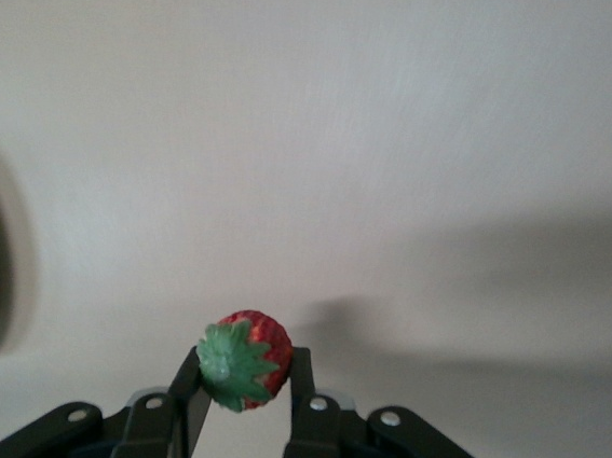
In this image, the depth of the strawberry is roughly 13.6 cm.
To fit around the strawberry, the fingers should spread 3.1 cm.
